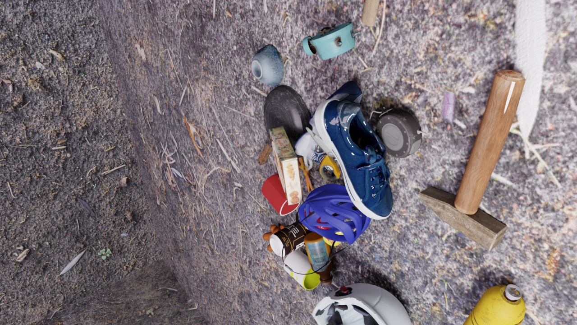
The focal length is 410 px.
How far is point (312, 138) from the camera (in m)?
0.87
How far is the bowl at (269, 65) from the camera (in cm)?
108.4
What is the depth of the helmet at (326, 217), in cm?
97.1
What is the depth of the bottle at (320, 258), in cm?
119.6
